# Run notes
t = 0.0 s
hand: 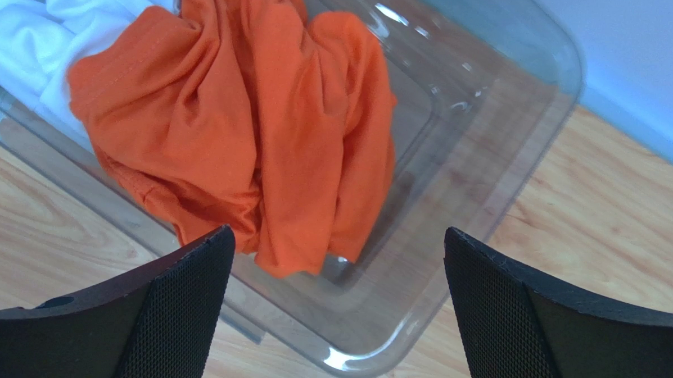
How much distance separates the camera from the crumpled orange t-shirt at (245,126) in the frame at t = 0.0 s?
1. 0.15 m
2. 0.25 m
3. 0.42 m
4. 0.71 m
2. 0.25 m
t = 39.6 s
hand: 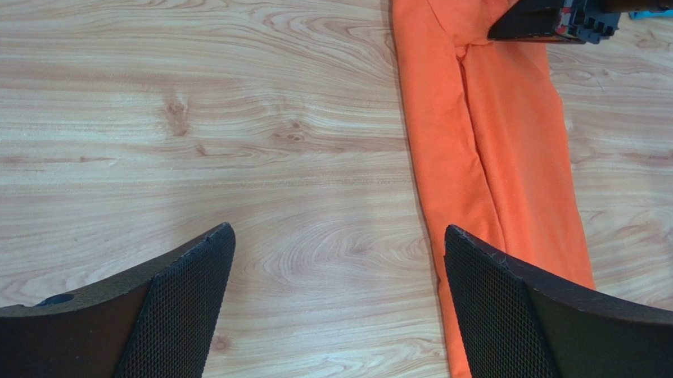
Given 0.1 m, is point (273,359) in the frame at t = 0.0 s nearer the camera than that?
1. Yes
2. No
2. No
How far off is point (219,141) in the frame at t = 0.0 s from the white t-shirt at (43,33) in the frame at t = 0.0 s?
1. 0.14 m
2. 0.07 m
1. 0.14 m
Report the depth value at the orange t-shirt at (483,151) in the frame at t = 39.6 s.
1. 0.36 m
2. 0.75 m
1. 0.36 m
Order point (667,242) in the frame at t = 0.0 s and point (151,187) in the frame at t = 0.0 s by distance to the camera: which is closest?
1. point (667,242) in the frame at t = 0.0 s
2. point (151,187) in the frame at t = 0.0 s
2. point (151,187) in the frame at t = 0.0 s
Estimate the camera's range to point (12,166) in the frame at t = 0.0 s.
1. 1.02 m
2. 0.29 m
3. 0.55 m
2. 0.29 m
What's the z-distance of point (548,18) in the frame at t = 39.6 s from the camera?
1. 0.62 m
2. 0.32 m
2. 0.32 m
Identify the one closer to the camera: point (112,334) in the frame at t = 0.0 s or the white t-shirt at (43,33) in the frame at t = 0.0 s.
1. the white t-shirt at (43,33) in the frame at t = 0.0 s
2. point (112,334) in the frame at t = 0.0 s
2. point (112,334) in the frame at t = 0.0 s
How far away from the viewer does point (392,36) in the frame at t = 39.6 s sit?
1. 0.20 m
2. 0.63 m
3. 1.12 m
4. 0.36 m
4. 0.36 m
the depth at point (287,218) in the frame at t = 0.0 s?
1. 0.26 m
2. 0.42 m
1. 0.26 m
